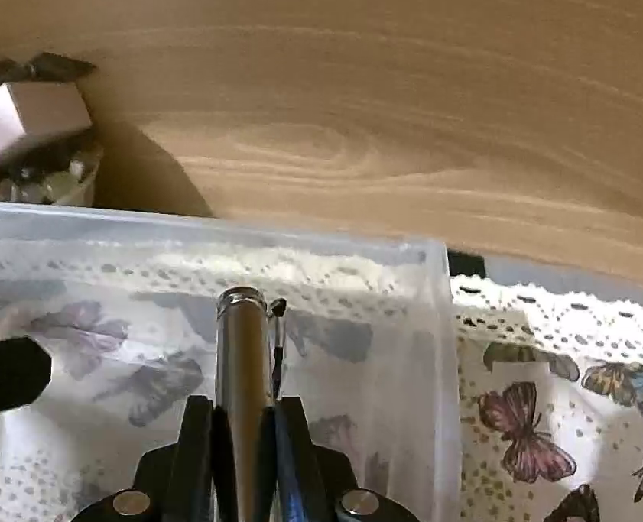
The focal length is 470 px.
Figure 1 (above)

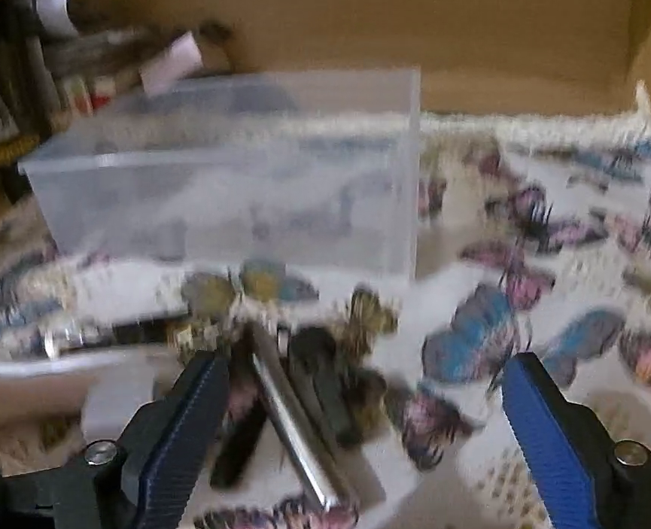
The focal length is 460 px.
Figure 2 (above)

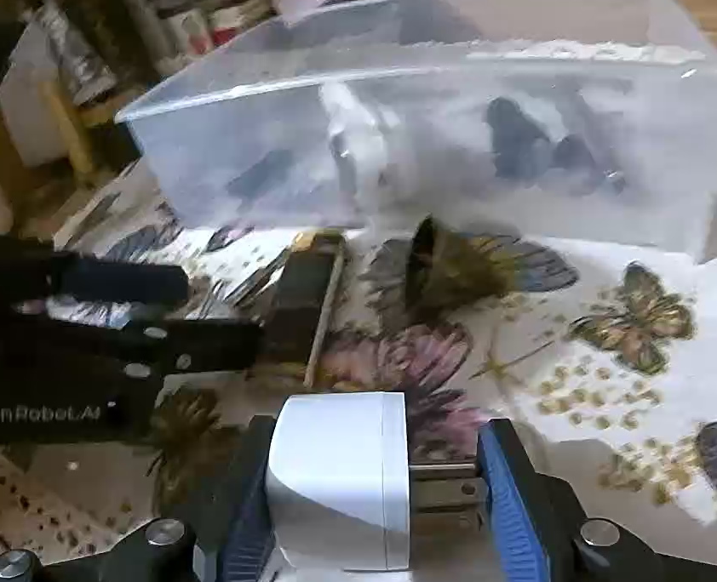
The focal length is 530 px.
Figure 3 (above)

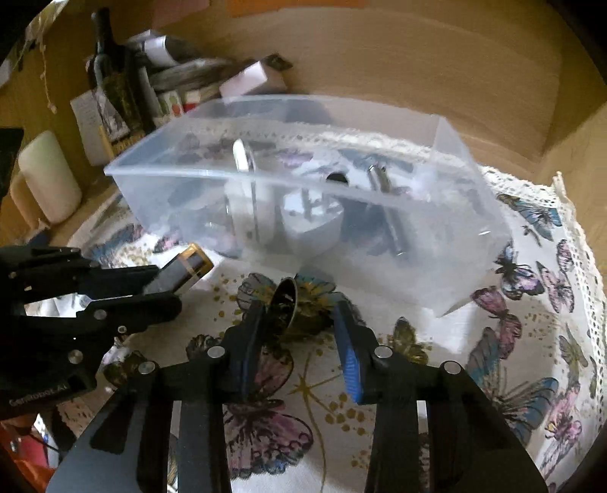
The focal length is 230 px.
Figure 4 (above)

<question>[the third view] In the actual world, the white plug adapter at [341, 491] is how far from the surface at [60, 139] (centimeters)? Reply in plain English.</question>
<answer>The actual distance between the white plug adapter at [341, 491] and the surface at [60, 139] is close to 49.0 centimetres.</answer>
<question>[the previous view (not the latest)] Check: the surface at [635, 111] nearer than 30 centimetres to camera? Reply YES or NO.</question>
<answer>YES</answer>
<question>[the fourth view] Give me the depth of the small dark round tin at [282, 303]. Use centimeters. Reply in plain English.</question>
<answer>The picture puts the small dark round tin at [282, 303] at a depth of 11.8 centimetres.</answer>
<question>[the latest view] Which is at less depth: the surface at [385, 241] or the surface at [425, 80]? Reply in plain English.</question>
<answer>Checking the surface at [385, 241] against the surface at [425, 80], the one with less depth is the surface at [385, 241].</answer>
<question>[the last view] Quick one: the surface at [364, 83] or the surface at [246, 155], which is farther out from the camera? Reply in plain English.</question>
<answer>Comparing the surface at [364, 83] and the surface at [246, 155], the more distant object is the surface at [364, 83].</answer>
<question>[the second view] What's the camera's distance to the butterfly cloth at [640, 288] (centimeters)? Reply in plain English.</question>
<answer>The butterfly cloth at [640, 288] appears at a camera distance of 19.2 centimetres.</answer>
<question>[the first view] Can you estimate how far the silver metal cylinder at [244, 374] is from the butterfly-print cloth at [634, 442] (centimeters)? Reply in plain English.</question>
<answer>Taking depth into account, the butterfly-print cloth at [634, 442] and the silver metal cylinder at [244, 374] are 19.2 centimetres apart.</answer>
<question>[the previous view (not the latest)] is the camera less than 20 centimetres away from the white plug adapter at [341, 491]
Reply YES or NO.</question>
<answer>YES</answer>
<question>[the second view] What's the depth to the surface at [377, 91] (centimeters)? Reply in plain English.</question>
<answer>The depth of the surface at [377, 91] is 34.8 centimetres.</answer>
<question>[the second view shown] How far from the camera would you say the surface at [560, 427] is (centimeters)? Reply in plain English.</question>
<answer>Looking through the camera, the surface at [560, 427] is about 7.8 centimetres away.</answer>
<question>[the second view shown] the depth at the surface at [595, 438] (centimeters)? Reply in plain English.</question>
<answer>The distance from the camera to the surface at [595, 438] is 7.3 centimetres.</answer>
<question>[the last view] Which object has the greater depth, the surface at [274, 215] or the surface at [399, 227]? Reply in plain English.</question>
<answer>Looking at the surface at [274, 215] and the surface at [399, 227], the one further back is the surface at [274, 215].</answer>
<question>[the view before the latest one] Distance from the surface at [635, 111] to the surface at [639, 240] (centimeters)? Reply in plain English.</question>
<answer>In the real scene, the surface at [639, 240] and the surface at [635, 111] are separated by 5.3 centimetres, point to point.</answer>
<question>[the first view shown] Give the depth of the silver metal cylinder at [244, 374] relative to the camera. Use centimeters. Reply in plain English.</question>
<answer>The camera is separated from the silver metal cylinder at [244, 374] by 12.0 centimetres.</answer>
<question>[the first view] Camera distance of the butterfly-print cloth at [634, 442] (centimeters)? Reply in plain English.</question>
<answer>Seen from the camera, the butterfly-print cloth at [634, 442] lies at a depth of 17.9 centimetres.</answer>
